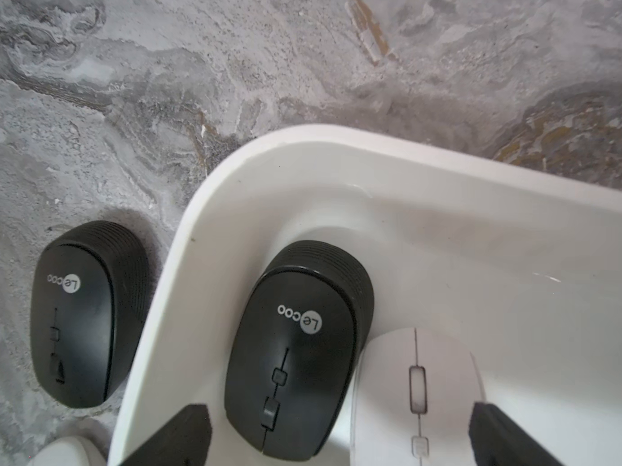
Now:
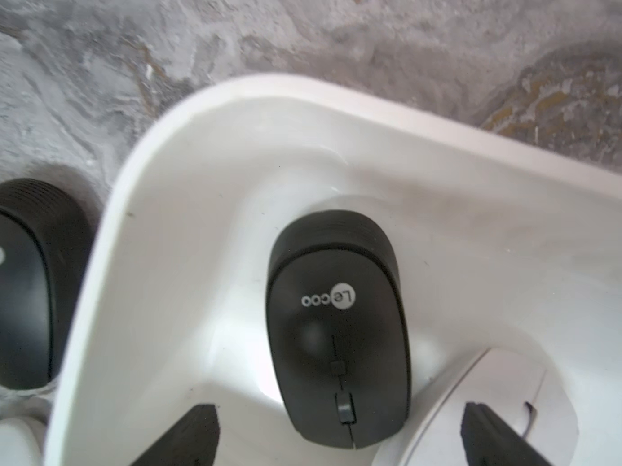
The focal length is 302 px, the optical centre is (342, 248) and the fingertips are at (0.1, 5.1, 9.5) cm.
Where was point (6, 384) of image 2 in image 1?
[66, 403]
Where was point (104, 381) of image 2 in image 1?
[161, 387]
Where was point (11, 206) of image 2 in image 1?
[89, 242]
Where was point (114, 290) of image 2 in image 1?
[175, 305]
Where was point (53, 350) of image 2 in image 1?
[111, 369]
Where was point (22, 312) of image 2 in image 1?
[89, 334]
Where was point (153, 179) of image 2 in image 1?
[212, 211]
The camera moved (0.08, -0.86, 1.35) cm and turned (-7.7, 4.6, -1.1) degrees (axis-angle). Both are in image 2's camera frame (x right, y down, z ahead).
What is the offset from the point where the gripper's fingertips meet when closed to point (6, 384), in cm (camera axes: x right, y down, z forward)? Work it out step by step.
Same point in image 1: (66, 403)
Lens distortion: small
Without the rotation = (66, 403) rotated by (7.7, -4.6, 1.1) degrees = (34, 359)
Shift in x = 34 - 6 = 28 px
Pixels from centre = 34 - 342 = -308 px
Depth = (focal length × move right - pixels from centre × move ahead) / shift = (302 × 0.08 - (-308) × 1.35) / 28 = (24.16 - (-415.8)) / 28 = 439.96 / 28 = 15.7 cm
Right of the camera ≈ -17.5 cm
Down from the camera ≈ 6.7 cm
Offset = (right, down, depth) - fingertips = (-17.5, 6.7, 15.7) - (0.1, 5.1, 9.5) = (-17.6, 1.6, 6.2) cm
Is that point where the fingertips would close? no
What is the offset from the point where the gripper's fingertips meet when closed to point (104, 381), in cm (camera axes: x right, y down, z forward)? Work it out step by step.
Same point in image 1: (161, 387)
Lens distortion: small
Without the rotation = (161, 387) rotated by (7.7, -4.6, 1.1) degrees = (135, 343)
Shift in y = 343 - 381 = -38 px
Pixels from centre = 343 - 248 = 95 px
Depth = (focal length × move down - pixels from centre × move ahead) / shift = (302 × (-0.86) - 95 × 1.35) / (-38) = (-259.72 - 128.25) / (-38) = -387.97 / (-38) = 10.2 cm
Right of the camera ≈ -8.0 cm
Down from the camera ≈ 4.2 cm
Offset = (right, down, depth) - fingertips = (-8.0, 4.2, 10.2) - (0.1, 5.1, 9.5) = (-8.1, -0.9, 0.7) cm
Is that point where the fingertips would close? no
